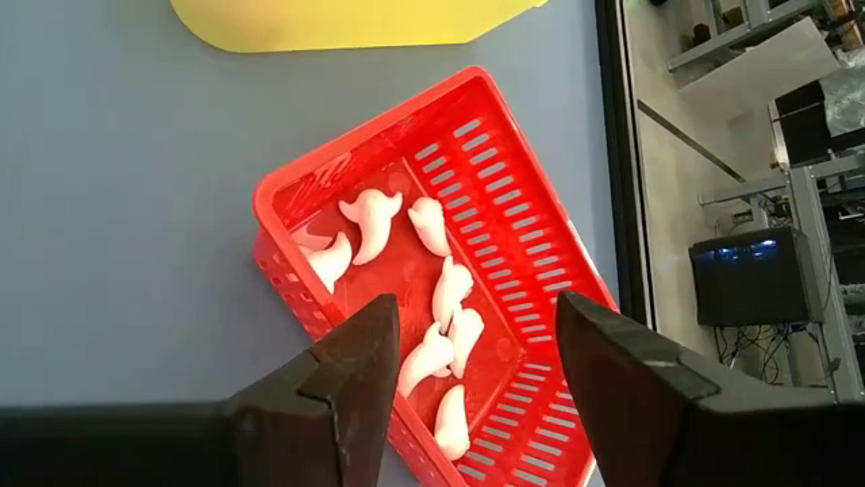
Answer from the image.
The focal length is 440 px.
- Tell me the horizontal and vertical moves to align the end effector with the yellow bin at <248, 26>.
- Left: 0.074 m, up: 0.072 m.
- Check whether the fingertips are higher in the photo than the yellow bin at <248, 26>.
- Nope.
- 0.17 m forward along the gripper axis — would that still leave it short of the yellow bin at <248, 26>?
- Nope.
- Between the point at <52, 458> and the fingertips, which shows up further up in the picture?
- The fingertips.
